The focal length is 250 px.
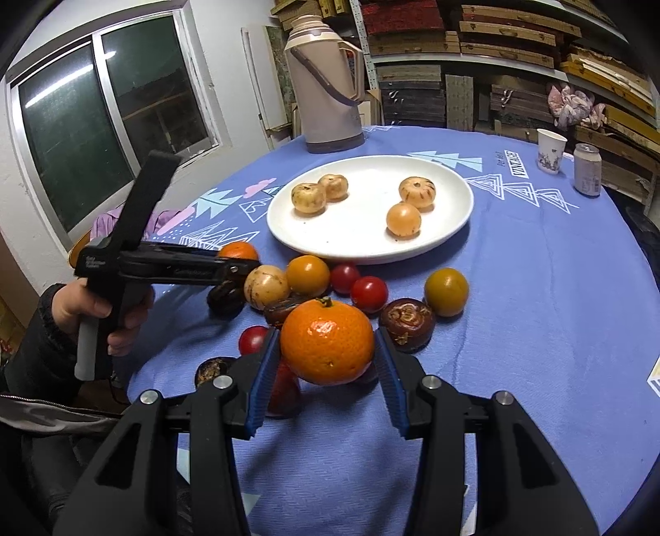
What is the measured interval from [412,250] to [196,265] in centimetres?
17.3

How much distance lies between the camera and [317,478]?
0.376ft

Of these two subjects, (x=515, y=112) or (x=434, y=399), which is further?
(x=515, y=112)

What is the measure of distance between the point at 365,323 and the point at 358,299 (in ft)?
0.254

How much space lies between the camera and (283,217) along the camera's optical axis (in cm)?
32.1

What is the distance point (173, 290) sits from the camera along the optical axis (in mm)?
286

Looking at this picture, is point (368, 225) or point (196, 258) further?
point (368, 225)

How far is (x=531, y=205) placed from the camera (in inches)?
10.67

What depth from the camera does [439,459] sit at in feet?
0.143

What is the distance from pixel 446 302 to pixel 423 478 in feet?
0.482

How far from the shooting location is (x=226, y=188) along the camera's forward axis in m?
0.519

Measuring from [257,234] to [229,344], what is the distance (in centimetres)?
17.7

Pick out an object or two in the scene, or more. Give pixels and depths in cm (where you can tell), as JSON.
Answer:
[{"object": "paper cup", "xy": [551, 151]}, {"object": "beige thermos", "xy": [326, 83], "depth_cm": 45.0}, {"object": "can", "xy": [588, 169]}]

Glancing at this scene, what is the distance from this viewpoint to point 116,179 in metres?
0.933

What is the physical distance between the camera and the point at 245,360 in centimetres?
9.1

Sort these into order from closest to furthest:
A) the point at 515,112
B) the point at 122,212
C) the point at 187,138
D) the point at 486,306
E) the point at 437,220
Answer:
1. the point at 122,212
2. the point at 486,306
3. the point at 437,220
4. the point at 515,112
5. the point at 187,138

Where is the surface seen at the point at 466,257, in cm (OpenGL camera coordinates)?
(14.3, 1.4, -22.9)

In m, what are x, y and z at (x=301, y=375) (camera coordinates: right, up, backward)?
(-0.011, -0.048, -0.110)
